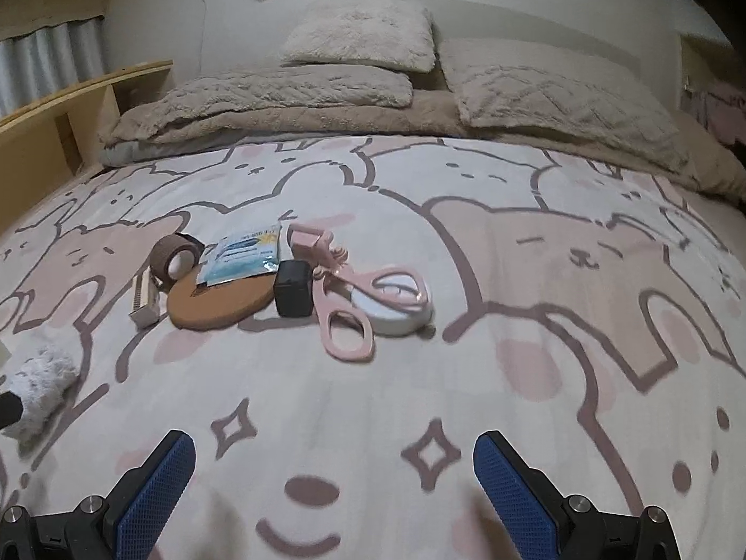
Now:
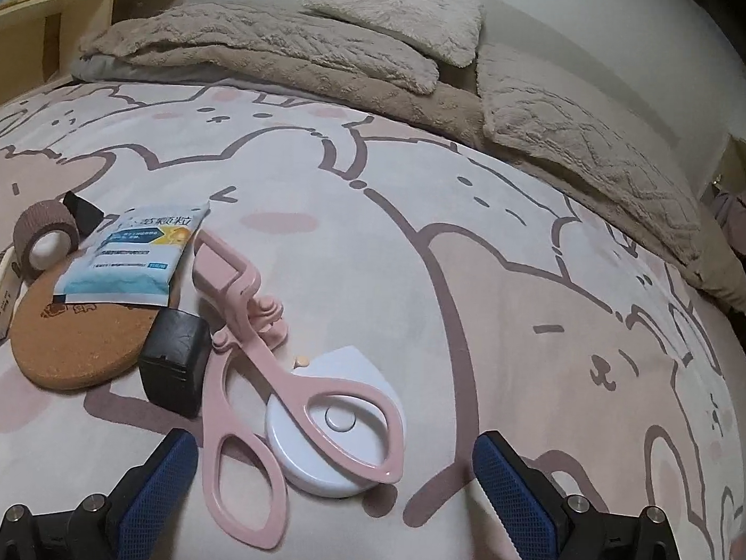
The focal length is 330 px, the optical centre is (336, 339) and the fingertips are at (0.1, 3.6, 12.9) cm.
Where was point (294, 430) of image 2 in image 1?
[368, 299]
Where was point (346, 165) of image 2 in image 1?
[362, 179]
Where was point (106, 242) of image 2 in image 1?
[223, 252]
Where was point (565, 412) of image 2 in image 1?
[553, 283]
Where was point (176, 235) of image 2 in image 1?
[269, 238]
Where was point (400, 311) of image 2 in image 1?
[418, 248]
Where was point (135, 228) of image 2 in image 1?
[239, 241]
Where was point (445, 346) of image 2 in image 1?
[451, 260]
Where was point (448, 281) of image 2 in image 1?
[447, 228]
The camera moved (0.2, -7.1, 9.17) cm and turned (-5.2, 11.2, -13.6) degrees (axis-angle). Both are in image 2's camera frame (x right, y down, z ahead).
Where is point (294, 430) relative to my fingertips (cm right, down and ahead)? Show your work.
Match in image 1: (368, 299)
Lens distortion: small
Corrected for the turn = (368, 299) rotated by (5.2, -11.2, 13.6) degrees = (316, 270)
Disparity in y = 270 - 430 = -160 px
Pixels from centre = 270 - 339 = -69 px
Depth = (focal length * move down - pixels from centre * move ahead) / disparity = (330 * (-7.1) - (-69) * 9.17) / (-160) = (-2343 - (-632.73)) / (-160) = -1710.27 / (-160) = 10.7 cm
Right of the camera = (x - centre x) * depth / focal length = (294 - 336) * 10.7 / 330 = -1.4 cm
Down from the camera = (y - centre y) * depth / focal length = (430 - 339) * 10.7 / 330 = 3.0 cm
From the fingertips = (right, down, depth) - fingertips = (-1.4, 3.0, 10.7) - (0.1, 3.6, 12.9) = (-1.5, -0.6, -2.2) cm
Between the fingers? maybe
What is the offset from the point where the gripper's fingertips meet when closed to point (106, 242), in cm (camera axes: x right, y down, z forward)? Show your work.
Match in image 1: (223, 252)
Lens distortion: too large to triangulate
Depth: about 14.1 cm
Right of the camera: about -12.5 cm
Down from the camera: about -5.2 cm
From the fingertips = (right, down, depth) - fingertips = (-12.5, -5.2, 14.1) - (0.1, 3.6, 12.9) = (-12.6, -8.8, 1.2) cm
Between the fingers? no
